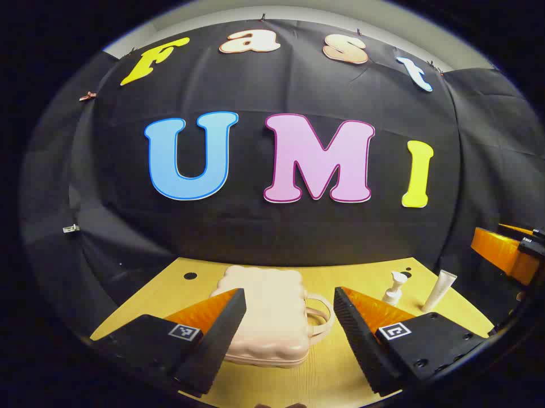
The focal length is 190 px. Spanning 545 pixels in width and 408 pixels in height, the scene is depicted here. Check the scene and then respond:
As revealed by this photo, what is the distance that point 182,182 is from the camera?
548 mm

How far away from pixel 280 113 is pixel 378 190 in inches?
17.37

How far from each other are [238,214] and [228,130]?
1.009 ft

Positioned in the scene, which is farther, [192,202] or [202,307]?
[192,202]

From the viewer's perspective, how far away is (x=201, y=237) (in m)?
0.641

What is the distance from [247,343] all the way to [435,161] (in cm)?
90.3

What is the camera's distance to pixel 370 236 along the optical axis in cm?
61.2

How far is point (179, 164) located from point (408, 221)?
34.71 inches

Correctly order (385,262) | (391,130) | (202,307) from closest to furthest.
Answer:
(202,307)
(391,130)
(385,262)

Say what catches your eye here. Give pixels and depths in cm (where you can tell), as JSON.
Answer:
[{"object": "white tube", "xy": [440, 290]}, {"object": "small pump bottle", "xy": [395, 288], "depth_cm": 29.1}, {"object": "table", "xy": [324, 374]}, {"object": "closed pale pink suitcase", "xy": [267, 317]}]

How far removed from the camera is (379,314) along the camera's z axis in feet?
0.257

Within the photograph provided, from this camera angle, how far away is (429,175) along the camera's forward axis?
1.753 ft

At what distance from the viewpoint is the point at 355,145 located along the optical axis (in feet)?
1.727

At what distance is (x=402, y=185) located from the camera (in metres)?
0.553

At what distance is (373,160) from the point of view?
54.1 centimetres

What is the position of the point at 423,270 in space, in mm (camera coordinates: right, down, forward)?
(639, 325, 538)

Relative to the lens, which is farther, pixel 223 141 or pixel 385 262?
pixel 385 262

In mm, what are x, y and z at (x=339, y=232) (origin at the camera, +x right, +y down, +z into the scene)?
(234, 112, 609)
